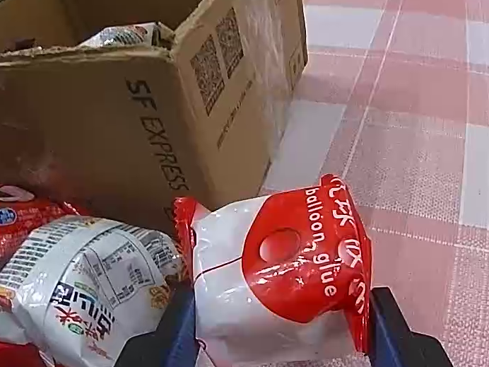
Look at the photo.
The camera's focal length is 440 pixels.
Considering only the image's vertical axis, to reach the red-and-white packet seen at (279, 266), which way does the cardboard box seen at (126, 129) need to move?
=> down
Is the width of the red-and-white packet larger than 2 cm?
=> Yes
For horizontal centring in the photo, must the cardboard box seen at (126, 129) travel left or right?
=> right
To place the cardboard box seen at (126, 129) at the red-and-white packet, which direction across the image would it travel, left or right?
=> right
